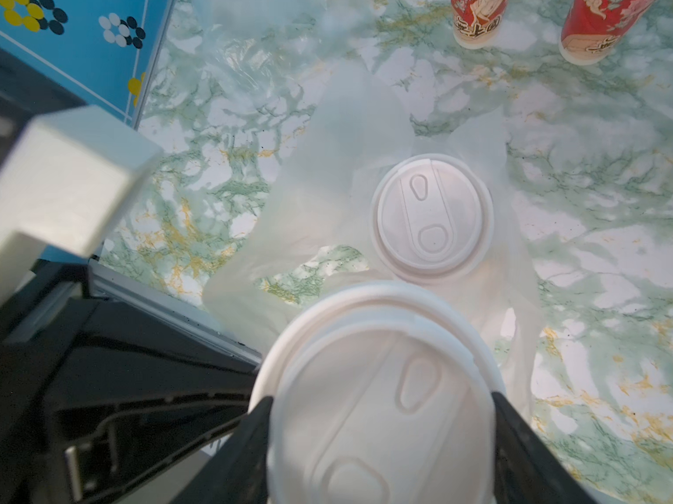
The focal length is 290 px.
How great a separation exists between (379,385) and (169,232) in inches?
19.82

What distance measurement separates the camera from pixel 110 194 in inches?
3.15

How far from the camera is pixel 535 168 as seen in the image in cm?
32.8

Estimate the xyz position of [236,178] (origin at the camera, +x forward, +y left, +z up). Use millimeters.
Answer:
(469, 150, 106)

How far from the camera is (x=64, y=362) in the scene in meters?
0.11

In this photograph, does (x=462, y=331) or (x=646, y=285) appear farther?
(x=646, y=285)

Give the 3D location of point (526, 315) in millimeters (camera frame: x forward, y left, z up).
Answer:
(320, -222, -69)

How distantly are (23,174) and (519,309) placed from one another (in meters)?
0.39

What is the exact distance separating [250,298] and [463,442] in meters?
0.39

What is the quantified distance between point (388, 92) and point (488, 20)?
0.447ft

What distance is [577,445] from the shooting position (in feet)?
0.97

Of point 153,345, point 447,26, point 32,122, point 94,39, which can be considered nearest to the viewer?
point 32,122

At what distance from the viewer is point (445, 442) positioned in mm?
84

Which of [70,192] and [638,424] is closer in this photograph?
[70,192]

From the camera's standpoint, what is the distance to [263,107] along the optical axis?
0.46 metres

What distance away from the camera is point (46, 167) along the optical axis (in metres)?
0.08

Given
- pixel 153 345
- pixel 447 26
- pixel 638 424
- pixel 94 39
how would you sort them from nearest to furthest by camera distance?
pixel 153 345
pixel 638 424
pixel 447 26
pixel 94 39

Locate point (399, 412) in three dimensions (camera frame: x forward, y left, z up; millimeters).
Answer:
(86, -19, -44)

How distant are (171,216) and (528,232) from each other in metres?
0.52

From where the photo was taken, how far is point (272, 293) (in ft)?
1.42

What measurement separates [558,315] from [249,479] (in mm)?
358

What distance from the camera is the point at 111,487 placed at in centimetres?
12.4

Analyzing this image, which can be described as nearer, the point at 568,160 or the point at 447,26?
the point at 568,160
